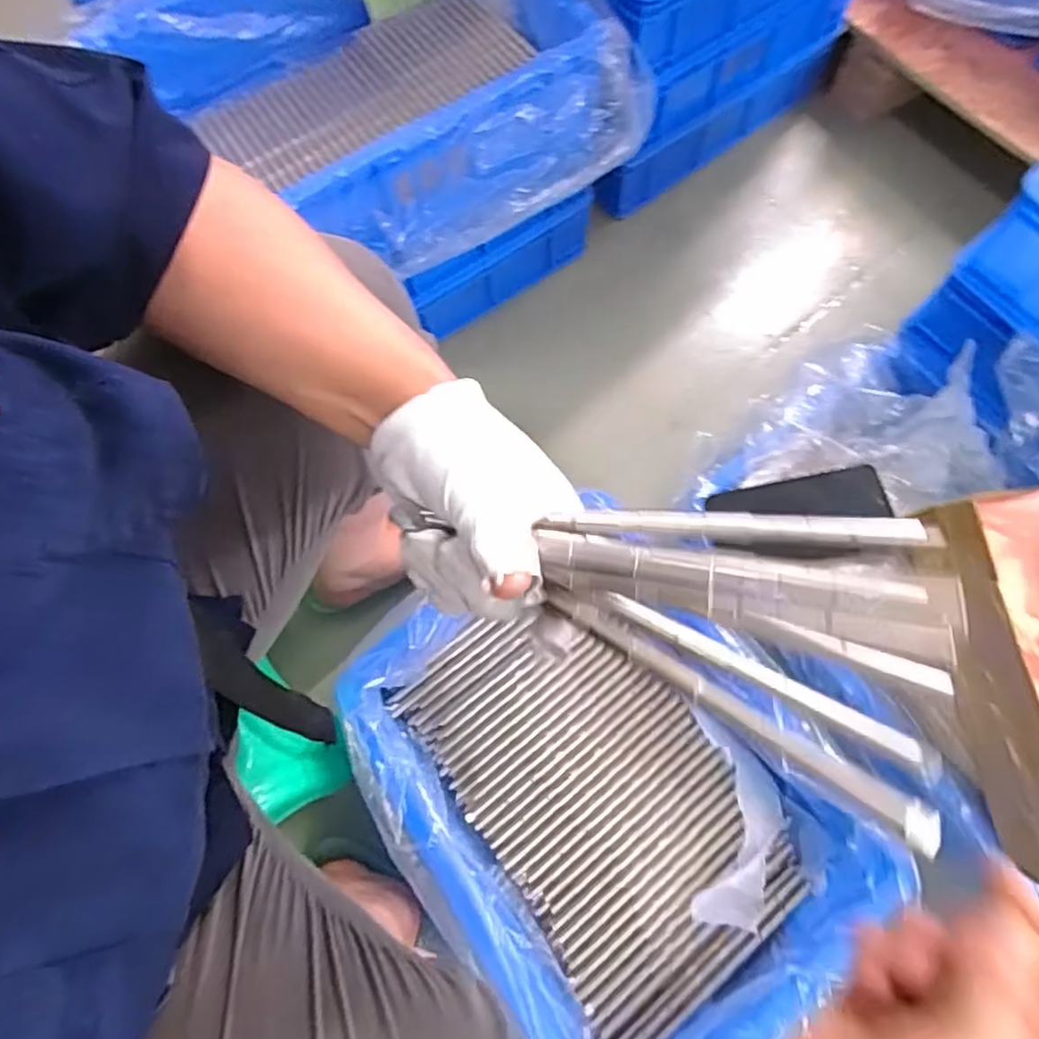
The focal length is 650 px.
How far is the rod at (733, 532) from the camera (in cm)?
26.8
